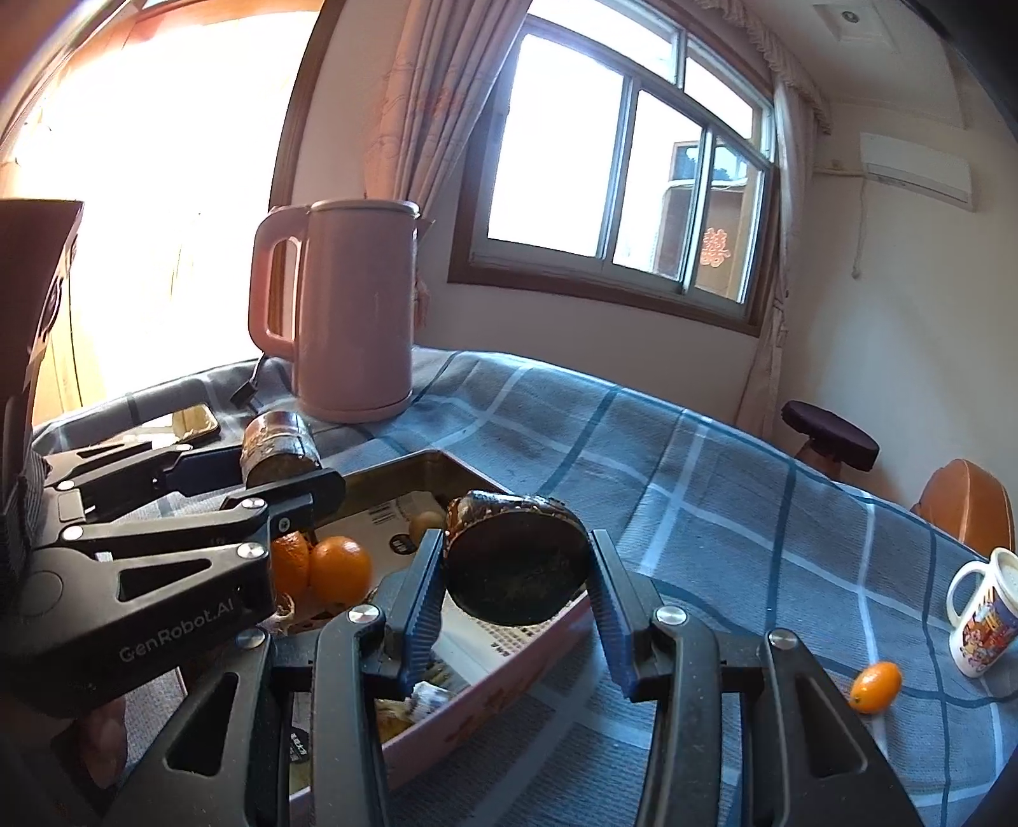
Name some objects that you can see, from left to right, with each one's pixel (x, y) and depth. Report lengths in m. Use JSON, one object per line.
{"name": "small orange fruit", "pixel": [341, 569], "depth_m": 0.173}
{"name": "pink electric kettle", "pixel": [349, 350], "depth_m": 0.361}
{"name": "pink rectangular tray", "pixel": [413, 751], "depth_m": 0.099}
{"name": "window", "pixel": [615, 154], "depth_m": 1.178}
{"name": "dark round stool", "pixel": [833, 441], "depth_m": 1.401}

